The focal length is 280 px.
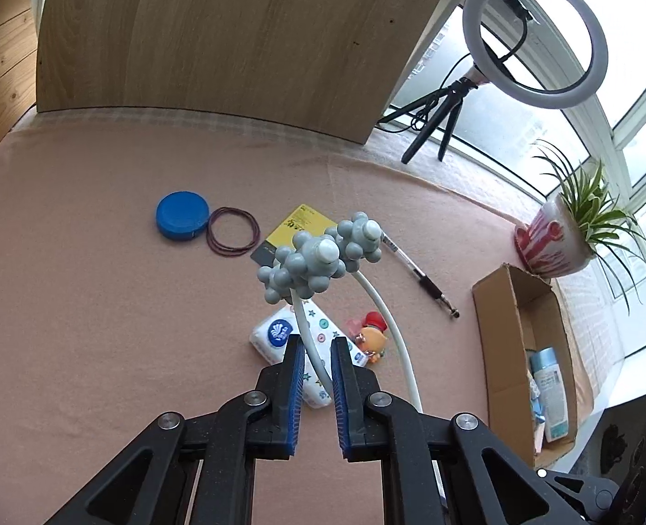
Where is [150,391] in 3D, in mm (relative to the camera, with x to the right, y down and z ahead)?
(-120, 89, 156)

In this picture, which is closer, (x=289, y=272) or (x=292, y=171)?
(x=289, y=272)

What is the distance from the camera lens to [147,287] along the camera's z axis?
19.2 centimetres

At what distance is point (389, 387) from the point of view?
0.756 feet

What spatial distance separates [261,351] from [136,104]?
0.367m

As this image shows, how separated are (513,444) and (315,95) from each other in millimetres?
500

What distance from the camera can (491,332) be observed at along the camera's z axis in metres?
0.295

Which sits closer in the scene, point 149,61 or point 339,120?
point 149,61

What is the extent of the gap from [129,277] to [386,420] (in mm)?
213

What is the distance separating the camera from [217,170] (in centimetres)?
28.0

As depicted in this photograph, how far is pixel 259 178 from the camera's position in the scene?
0.296 metres

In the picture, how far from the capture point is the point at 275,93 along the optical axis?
0.334 meters

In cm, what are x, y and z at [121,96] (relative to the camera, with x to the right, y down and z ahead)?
(-27.5, -23.2, 26.5)

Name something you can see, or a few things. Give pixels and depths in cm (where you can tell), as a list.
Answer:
- blue lid (182, 215): 22.3 cm
- pink mat (63, 323)
- potted plant (554, 240): 39.6 cm

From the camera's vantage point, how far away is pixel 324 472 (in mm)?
171

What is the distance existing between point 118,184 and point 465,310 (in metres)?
0.424

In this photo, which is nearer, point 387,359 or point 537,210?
point 387,359

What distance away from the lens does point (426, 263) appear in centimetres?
33.5
